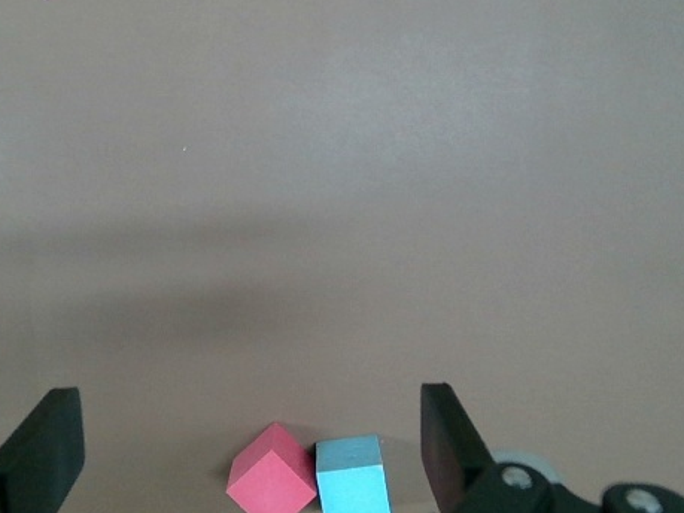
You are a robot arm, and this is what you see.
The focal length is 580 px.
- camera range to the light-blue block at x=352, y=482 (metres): 0.521
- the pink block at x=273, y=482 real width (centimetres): 7.7
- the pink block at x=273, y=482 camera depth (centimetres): 52.0
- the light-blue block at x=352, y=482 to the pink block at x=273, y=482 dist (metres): 0.072
